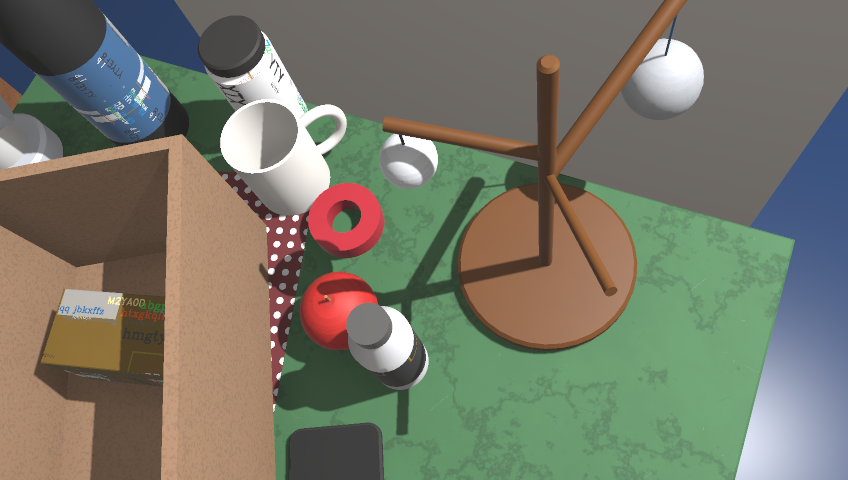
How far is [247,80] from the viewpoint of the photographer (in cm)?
59.2

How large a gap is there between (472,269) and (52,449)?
0.389 metres

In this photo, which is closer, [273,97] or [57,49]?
[57,49]

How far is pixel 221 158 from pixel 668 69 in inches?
17.04

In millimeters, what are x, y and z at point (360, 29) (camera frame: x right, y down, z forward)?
(-76, -254, 846)

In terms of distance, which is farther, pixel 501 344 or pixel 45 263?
pixel 45 263

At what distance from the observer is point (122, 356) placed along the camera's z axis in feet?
1.829

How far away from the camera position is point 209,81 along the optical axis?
74.0 cm

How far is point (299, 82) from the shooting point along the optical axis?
1045mm

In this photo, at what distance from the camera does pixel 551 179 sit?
0.435 metres

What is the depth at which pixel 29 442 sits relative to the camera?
57.2 centimetres

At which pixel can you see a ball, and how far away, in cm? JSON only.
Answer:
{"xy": [665, 82], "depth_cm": 47.6}

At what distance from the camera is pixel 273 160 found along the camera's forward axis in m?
0.686

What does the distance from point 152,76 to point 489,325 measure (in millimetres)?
388

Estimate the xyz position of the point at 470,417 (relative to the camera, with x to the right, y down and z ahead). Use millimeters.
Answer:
(38, 144, 570)

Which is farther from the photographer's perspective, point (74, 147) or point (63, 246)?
point (74, 147)

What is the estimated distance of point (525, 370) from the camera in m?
0.578

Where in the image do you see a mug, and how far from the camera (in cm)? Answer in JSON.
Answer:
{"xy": [270, 142], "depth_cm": 66.6}

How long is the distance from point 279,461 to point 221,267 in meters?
0.171
